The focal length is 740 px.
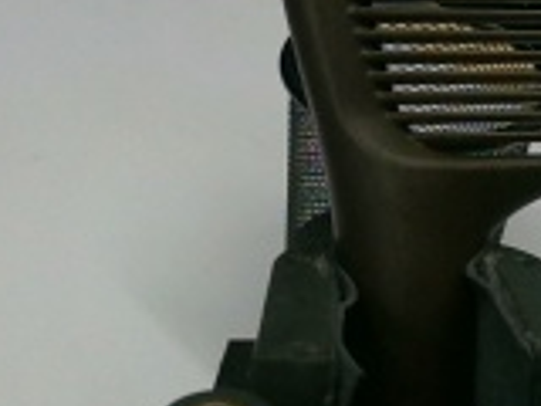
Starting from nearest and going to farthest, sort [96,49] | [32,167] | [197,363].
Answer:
[197,363]
[32,167]
[96,49]

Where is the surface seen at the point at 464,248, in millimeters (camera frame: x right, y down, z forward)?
(22, 5, 81)

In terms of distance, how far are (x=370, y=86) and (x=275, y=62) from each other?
36.2cm

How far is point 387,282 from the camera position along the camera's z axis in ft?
0.267

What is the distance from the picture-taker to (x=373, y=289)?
8.2cm

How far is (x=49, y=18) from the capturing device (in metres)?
0.466

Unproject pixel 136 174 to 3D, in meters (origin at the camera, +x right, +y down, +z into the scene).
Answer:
(-0.061, -0.013, 0.351)

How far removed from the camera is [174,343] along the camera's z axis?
10.78 inches

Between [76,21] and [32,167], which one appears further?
[76,21]

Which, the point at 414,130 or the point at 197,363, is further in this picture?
the point at 197,363

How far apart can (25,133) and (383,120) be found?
0.322m

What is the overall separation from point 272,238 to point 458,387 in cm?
23.6

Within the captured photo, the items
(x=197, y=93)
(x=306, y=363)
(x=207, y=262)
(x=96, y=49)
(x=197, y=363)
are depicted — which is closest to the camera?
(x=306, y=363)

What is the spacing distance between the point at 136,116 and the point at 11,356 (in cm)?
15.8

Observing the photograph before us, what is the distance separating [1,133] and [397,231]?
32.8 centimetres

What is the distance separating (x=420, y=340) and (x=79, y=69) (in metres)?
0.371

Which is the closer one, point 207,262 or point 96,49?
point 207,262

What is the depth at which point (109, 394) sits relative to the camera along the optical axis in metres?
0.256

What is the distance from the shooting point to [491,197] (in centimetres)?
8.0

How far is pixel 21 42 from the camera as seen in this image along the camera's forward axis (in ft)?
1.454

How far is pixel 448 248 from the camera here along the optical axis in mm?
80

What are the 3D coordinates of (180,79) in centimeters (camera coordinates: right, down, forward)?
(-4.8, -6.7, 41.7)

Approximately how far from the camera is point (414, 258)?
80mm
